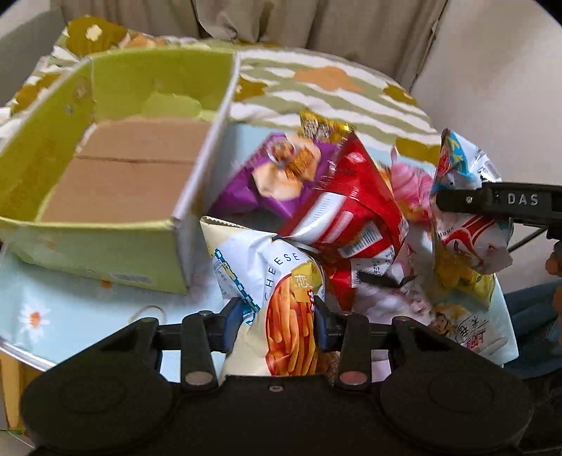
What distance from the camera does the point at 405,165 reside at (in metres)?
0.294

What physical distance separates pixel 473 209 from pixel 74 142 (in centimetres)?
47.6

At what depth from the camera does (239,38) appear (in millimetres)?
1002

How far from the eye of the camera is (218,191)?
0.313 meters

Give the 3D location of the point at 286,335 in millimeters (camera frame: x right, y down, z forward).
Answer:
(4, 41, 110)

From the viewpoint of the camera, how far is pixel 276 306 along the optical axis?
11.8cm

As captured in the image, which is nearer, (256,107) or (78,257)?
(78,257)

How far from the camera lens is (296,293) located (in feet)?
0.393

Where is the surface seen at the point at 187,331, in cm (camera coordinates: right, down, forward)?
(-3.2, 3.2, 8.6)

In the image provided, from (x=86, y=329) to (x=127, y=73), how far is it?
0.363m

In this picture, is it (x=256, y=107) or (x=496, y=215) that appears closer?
(x=496, y=215)

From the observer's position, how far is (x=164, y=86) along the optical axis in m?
0.323

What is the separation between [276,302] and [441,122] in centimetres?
133.5

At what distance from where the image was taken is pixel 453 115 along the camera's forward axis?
0.906 metres

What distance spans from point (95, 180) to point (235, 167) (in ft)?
0.649

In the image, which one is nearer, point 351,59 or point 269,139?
point 269,139

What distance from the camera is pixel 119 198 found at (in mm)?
280

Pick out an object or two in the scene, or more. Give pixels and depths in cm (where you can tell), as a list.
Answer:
- rubber band (141,311)
- purple bag (267,179): 24.6 cm
- open green cardboard box (116,175): 29.4 cm
- light blue table (70,309): 20.9 cm
- red bag (351,207)
- white cheese snack bag (278,281): 12.4 cm
